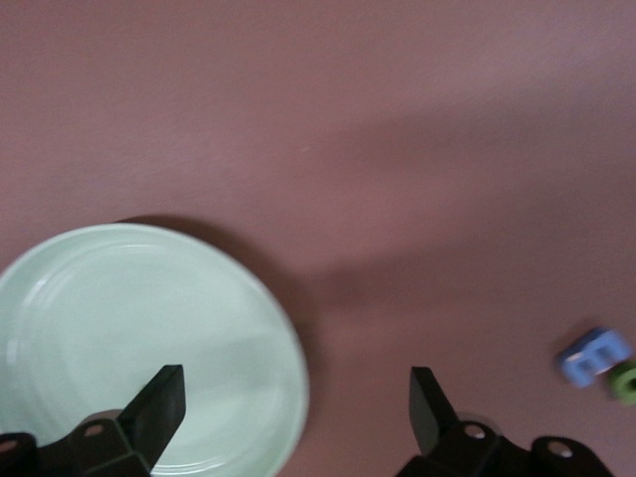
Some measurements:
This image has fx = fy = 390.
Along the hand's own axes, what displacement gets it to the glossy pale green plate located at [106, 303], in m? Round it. Left 0.12 meters / up 0.02 meters / forward 0.08 meters
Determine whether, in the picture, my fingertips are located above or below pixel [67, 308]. Below
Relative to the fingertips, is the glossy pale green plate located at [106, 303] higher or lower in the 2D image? Higher
